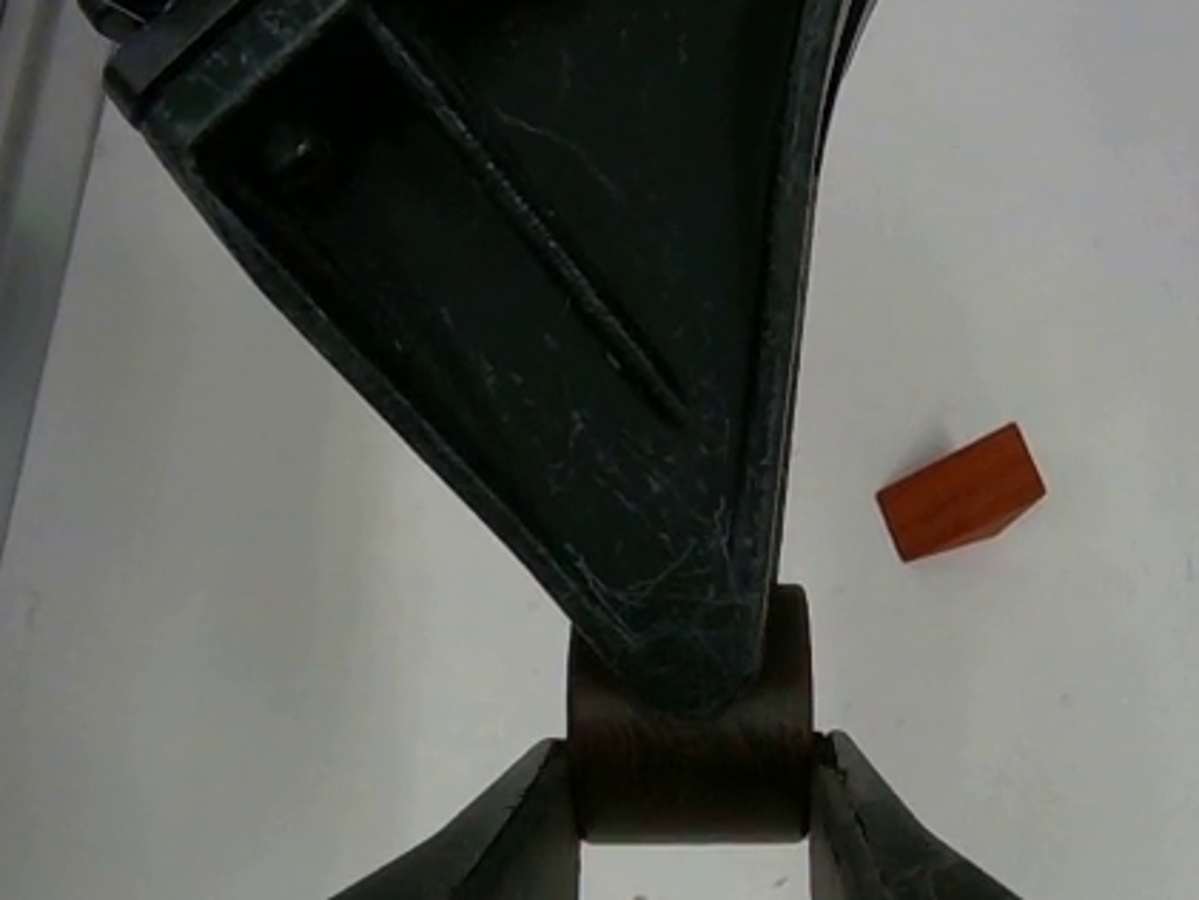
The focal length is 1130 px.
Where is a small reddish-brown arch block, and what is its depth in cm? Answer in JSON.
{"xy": [969, 494], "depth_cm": 40.4}
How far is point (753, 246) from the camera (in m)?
0.112
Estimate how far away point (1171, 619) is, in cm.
43.5
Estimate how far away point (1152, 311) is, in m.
0.479
